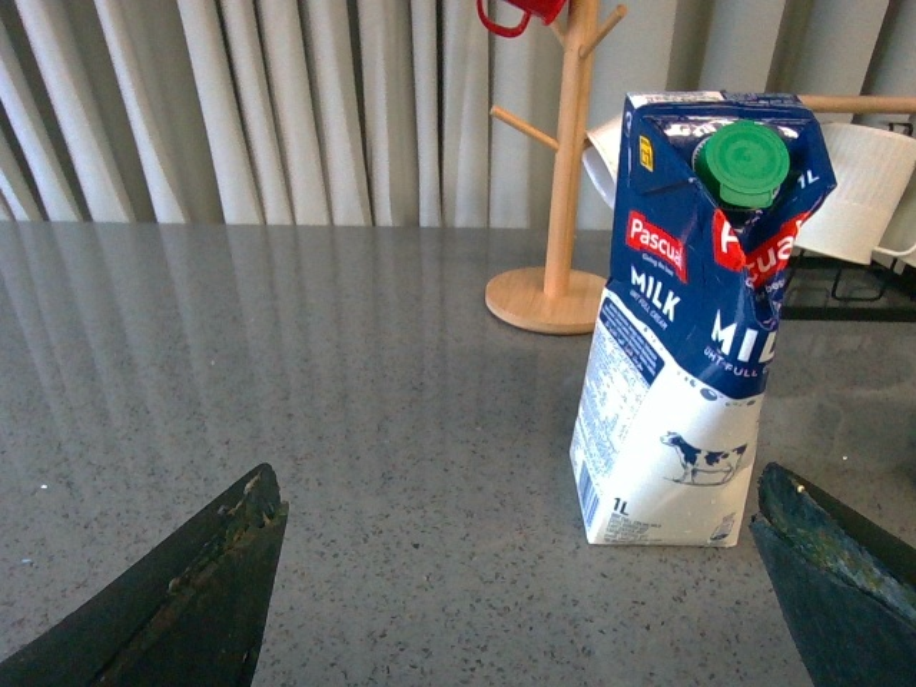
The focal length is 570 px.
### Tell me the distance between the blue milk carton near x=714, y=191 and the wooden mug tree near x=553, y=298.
about 318mm

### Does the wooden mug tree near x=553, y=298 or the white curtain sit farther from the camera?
the white curtain

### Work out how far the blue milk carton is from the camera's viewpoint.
about 200mm

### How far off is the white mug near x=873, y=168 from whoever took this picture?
about 438mm

